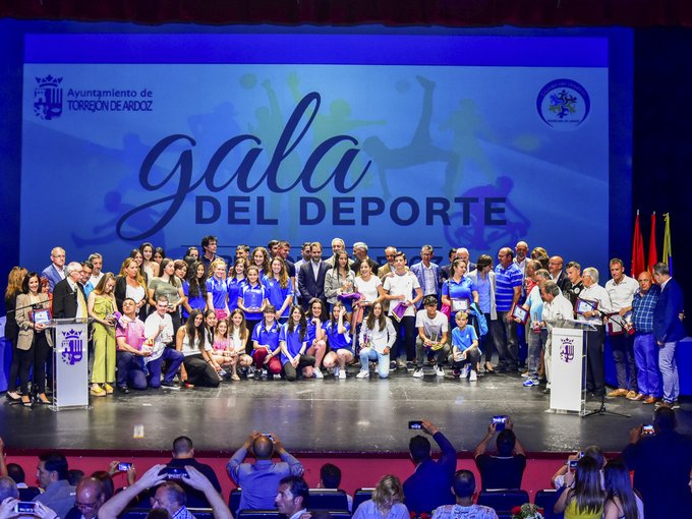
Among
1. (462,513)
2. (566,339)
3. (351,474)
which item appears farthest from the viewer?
(566,339)

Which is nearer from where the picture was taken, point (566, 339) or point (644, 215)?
point (566, 339)

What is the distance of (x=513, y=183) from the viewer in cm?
1357

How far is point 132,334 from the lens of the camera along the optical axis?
10.4m

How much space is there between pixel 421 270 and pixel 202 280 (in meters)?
2.76

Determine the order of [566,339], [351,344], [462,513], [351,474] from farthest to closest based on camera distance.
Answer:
1. [351,344]
2. [566,339]
3. [351,474]
4. [462,513]

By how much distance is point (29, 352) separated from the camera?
9.73 m

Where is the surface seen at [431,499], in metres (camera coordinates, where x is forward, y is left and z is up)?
(5.81, -0.52, -1.44)

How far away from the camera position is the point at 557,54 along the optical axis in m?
13.6

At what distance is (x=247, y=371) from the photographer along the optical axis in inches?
452

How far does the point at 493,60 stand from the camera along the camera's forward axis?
13555mm

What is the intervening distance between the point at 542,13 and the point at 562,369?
3524mm

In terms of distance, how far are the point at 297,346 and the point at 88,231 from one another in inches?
159

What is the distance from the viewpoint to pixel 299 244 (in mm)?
13578

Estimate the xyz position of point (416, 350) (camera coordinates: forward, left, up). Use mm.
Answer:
(11586, -847, -1090)

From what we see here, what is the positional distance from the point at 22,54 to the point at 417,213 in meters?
5.94

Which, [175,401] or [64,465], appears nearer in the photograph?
[64,465]

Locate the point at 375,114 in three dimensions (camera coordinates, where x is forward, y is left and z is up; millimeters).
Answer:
(13578, -407, 2034)

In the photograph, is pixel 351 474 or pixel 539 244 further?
pixel 539 244

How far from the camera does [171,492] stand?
4.71 metres

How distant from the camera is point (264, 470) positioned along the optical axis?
18.8ft

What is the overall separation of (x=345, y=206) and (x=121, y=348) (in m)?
4.35

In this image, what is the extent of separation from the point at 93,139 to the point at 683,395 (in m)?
8.43
